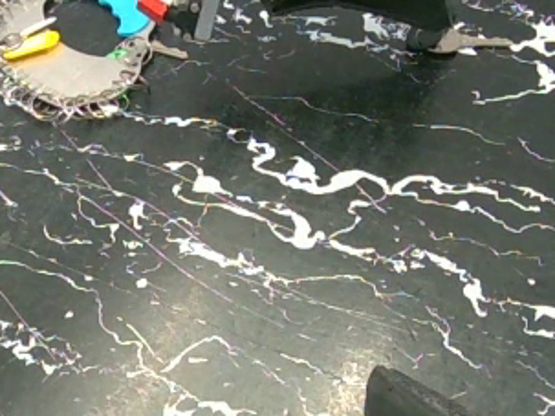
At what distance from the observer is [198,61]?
1.778 feet

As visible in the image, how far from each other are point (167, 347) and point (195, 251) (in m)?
0.066

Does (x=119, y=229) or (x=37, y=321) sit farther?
(x=119, y=229)

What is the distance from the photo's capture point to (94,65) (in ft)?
1.803

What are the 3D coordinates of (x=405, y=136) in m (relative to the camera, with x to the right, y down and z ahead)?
(0.078, -0.043, 0.476)

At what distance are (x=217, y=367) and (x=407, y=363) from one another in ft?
0.334

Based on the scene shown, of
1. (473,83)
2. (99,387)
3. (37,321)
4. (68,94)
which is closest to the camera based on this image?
(99,387)

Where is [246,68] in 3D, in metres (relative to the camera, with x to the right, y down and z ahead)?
(-0.024, -0.098, 0.530)

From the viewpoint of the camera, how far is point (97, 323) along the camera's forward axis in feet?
1.379

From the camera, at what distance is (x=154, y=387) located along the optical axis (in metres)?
0.391

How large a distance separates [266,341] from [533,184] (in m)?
0.180

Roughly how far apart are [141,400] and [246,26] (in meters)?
0.298

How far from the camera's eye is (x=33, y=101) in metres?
0.538

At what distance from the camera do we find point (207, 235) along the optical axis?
0.448m

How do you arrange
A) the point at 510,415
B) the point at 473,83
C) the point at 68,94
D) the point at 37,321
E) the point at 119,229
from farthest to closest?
the point at 68,94 → the point at 473,83 → the point at 119,229 → the point at 37,321 → the point at 510,415

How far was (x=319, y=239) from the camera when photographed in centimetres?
43.7

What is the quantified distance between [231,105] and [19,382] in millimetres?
237

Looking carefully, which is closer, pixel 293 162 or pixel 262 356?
pixel 262 356

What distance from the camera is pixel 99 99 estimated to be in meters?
0.525

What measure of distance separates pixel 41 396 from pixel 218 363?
10.7 centimetres

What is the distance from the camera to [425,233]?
0.431 metres

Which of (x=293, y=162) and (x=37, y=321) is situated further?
(x=293, y=162)

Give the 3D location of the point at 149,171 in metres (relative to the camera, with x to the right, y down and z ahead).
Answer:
(-0.087, -0.025, 0.486)
